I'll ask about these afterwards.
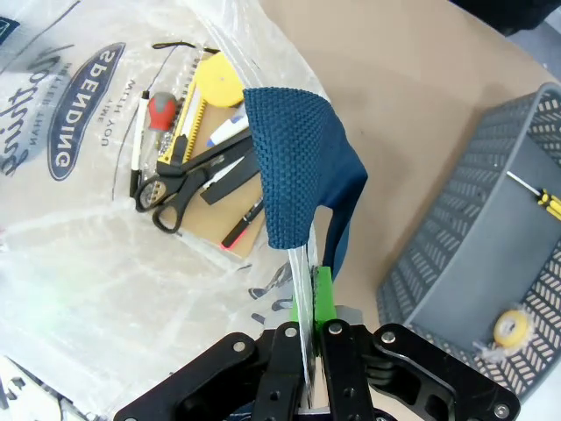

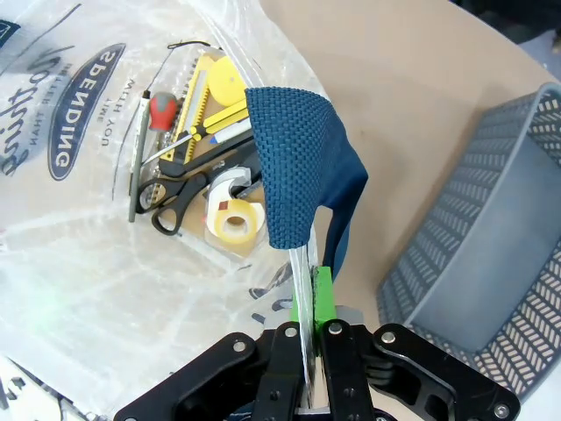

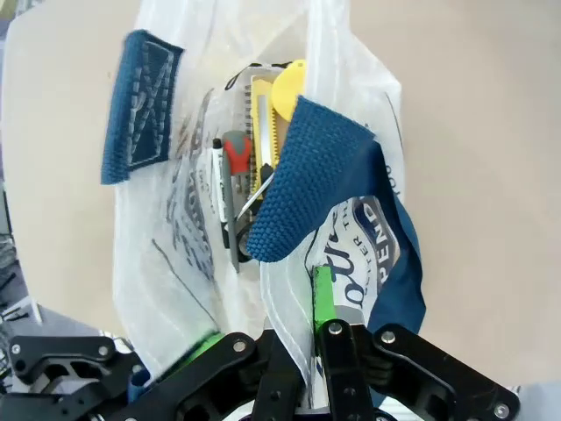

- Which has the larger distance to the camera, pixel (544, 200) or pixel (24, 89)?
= pixel (24, 89)
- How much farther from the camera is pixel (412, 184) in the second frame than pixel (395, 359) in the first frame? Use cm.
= 23.2
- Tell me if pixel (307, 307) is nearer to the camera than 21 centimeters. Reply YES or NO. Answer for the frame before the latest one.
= YES
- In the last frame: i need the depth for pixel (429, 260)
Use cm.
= 34.0
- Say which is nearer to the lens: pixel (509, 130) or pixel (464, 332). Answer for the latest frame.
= pixel (509, 130)
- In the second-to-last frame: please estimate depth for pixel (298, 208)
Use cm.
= 9.7
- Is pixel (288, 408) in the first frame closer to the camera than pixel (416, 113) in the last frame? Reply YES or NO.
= YES
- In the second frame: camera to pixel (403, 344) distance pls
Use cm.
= 9.2
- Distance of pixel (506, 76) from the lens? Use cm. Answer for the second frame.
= 28.1
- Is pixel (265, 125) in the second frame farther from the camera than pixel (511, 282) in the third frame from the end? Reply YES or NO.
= NO
